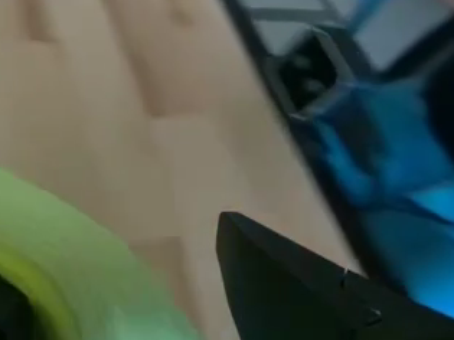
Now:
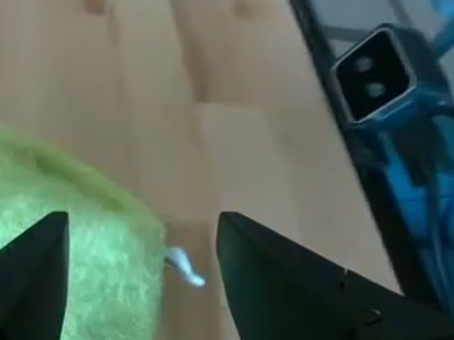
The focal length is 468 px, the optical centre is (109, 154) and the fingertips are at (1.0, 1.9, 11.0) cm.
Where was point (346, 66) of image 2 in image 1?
[285, 64]
